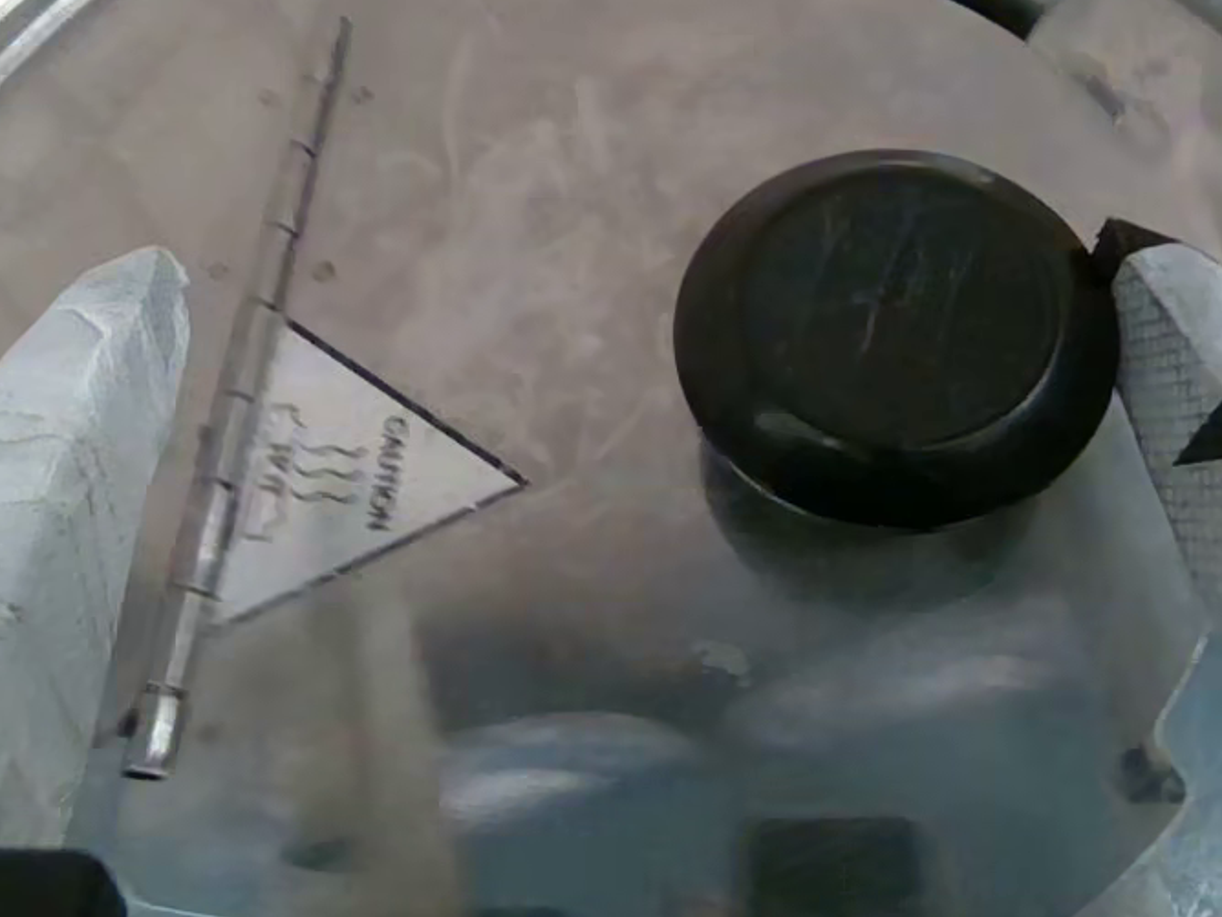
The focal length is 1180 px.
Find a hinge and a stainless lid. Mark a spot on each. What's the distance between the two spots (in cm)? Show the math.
Hinge: at (238, 399), depth ≈ 15.6 cm
Stainless lid: at (529, 121), depth ≈ 17.2 cm
Difference across the image ≈ 5.5 cm
Depth difference = 17.2 − 15.6 = 1.6 cm
Total distance = √(difference across the image² + depth difference²) = √(5.5² + 1.6²) = 5.7 cm
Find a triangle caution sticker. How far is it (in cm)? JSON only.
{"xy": [352, 491], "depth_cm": 15.0}
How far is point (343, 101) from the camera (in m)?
0.178
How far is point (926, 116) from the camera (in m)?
0.170
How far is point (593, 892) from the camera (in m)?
0.128
